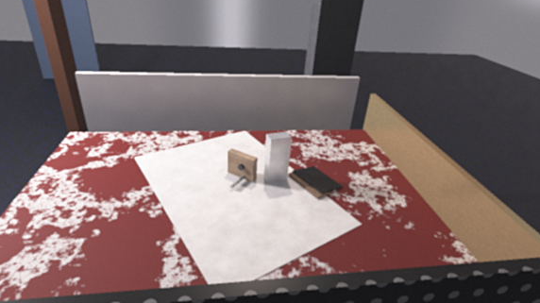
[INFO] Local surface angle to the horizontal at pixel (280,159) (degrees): 90
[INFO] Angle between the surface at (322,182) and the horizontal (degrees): 9
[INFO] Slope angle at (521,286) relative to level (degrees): 90
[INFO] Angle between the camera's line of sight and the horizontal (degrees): 30
